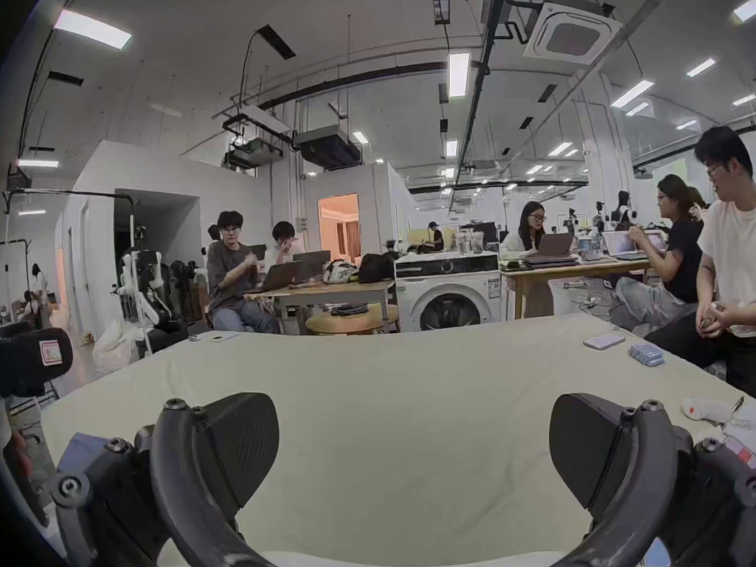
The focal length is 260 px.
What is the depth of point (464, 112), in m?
7.013
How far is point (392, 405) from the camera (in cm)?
55.1
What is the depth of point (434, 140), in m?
7.813
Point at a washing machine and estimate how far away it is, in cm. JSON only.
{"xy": [444, 290], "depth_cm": 140.8}
